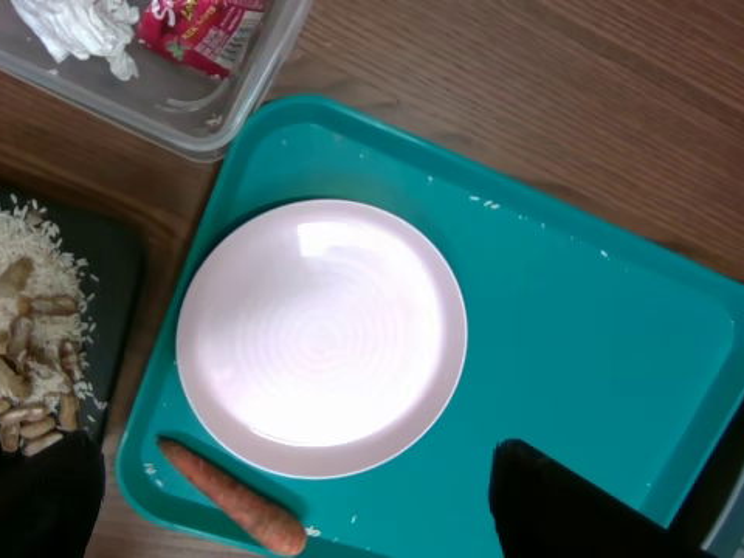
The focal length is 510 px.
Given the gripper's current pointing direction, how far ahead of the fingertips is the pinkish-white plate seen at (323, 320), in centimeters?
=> 21.9 centimeters.
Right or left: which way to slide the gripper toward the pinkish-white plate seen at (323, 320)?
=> Right, judging by the image.
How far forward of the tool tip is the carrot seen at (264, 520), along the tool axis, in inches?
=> Estimated 6.5 inches.
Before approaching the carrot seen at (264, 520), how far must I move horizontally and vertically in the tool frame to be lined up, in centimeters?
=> Aligning the claw with the carrot seen at (264, 520) in the gripper frame takes 2.3 centimeters to the left and 22.4 centimeters down.
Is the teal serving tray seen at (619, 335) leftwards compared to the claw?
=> no
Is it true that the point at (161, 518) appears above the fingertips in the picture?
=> No.
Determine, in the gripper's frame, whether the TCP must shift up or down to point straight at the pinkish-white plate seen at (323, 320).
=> For pointing at the pinkish-white plate seen at (323, 320), the required vertical shift in the end effector's frame is down.
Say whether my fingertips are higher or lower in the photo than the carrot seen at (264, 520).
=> In the photo, the fingertips appear higher than the carrot seen at (264, 520).
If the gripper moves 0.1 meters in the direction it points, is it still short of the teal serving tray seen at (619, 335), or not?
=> yes
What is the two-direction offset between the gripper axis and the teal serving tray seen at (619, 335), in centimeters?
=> The alignment correction needed for the teal serving tray seen at (619, 335) in the gripper's frame is 23.4 centimeters to the right and 12.4 centimeters down.
